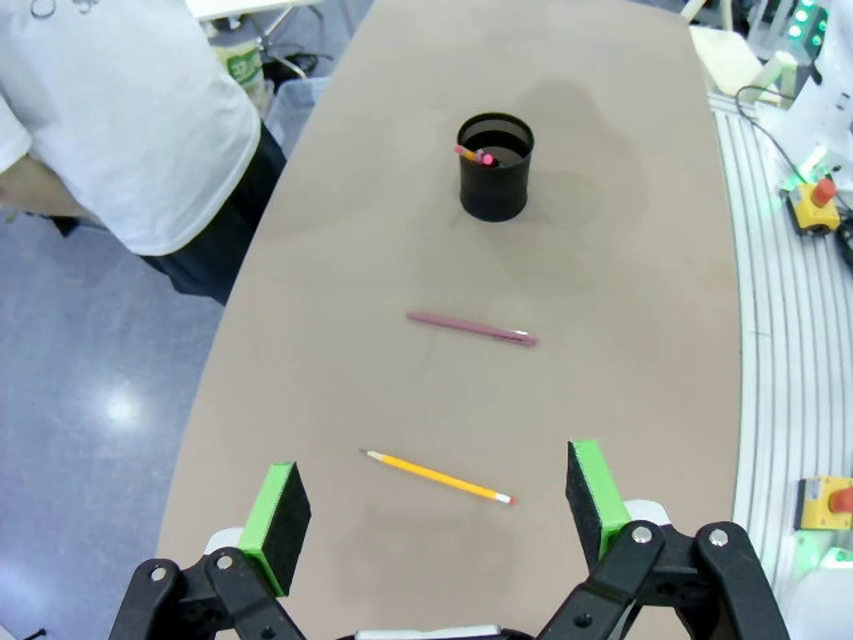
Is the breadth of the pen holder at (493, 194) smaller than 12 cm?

Yes.

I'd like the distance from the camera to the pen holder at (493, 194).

0.513 m.

